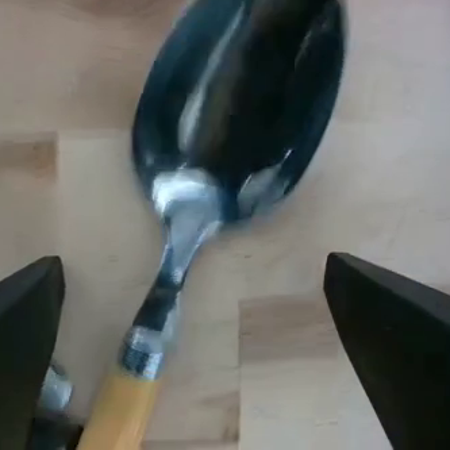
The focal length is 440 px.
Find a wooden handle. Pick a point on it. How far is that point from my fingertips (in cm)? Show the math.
Where the fingertips would meet: at (206, 280), depth ≈ 10.9 cm
Wooden handle: at (115, 429), depth ≈ 11.2 cm
Forward = object depth − fingertip depth = 11.2 − 10.9 = 0.3 cm
Right of the fingertips ≈ -2.3 cm
Down from the fingertips ≈ 3.9 cm
Distance = √(forward² + right² + down²) = √(0.3² + (-2.3)² + 3.9²) = 4.5 cm
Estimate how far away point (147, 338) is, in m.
0.11
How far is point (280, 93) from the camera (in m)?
0.10
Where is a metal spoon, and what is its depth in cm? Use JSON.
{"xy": [238, 97], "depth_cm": 10.1}
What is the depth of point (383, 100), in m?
0.11
